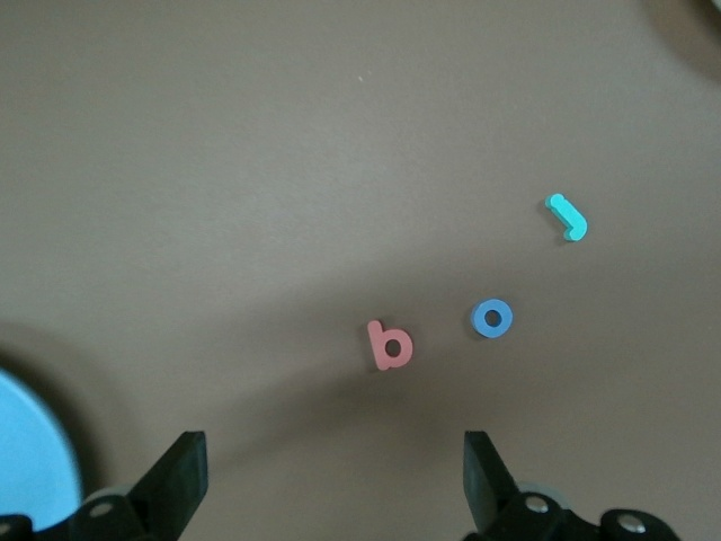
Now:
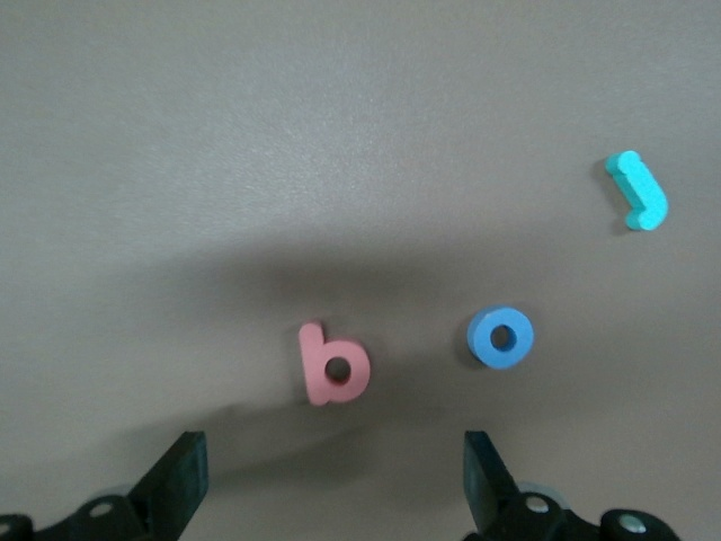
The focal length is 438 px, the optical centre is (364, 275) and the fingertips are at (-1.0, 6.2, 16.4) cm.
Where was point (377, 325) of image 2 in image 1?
[414, 318]
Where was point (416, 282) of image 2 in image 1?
[435, 289]
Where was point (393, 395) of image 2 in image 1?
[428, 361]
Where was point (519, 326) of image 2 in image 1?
[502, 309]
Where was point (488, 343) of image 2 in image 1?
[484, 322]
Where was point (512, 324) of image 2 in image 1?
[497, 308]
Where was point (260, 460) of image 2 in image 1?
[350, 408]
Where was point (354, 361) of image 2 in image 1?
[402, 341]
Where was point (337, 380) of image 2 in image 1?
[393, 353]
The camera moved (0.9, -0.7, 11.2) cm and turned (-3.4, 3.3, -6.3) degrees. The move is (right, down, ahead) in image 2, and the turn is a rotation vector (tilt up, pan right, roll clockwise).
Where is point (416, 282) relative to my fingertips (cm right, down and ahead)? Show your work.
Same point in image 1: (435, 289)
Lens distortion: small
With the camera's turn undone = (435, 289) rotated by (3.4, -3.3, 6.3) degrees = (409, 269)
Parallax in y = 269 − 282 = -13 px
Pixels from centre = 269 − 275 = -6 px
Depth = (focal length × move down − pixels from centre × move ahead) / parallax = (438 × (-0.7) − (-6) × 11.2) / (-13) = (-306.6 − (-67.2)) / (-13) = -239.4 / (-13) = 18.4 cm
Right of the camera = (x − centre x) × depth / focal length = (416 − 364) × 18.4 / 438 = 2.2 cm
Down from the camera = (y − centre y) × depth / focal length = (282 − 275) × 18.4 / 438 = 0.3 cm
Offset = (right, down, depth) − fingertips = (2.2, 0.3, 18.4) − (-1.0, 6.2, 16.4) = (3.2, -5.9, 2.0) cm
Between the fingers? no
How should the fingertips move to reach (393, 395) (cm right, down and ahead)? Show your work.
Same point in image 1: (428, 361)
Lens distortion: small
With the camera's turn undone = (428, 361) rotated by (3.4, -3.3, 6.3) degrees = (394, 339)
Parallax in y = 339 − 395 = -56 px
Pixels from centre = 339 − 275 = 64 px
Depth = (focal length × move down − pixels from centre × move ahead) / parallax = (438 × (-0.7) − 64 × 11.2) / (-56) = (-306.6 − 716.8) / (-56) = -1023.4 / (-56) = 18.3 cm
Right of the camera = (x − centre x) × depth / focal length = (393 − 364) × 18.3 / 438 = 1.2 cm
Down from the camera = (y − centre y) × depth / focal length = (395 − 275) × 18.3 / 438 = 5.0 cm
Offset = (right, down, depth) − fingertips = (1.2, 5.0, 18.3) − (-1.0, 6.2, 16.4) = (2.2, -1.2, 1.9) cm
Between the fingers? no
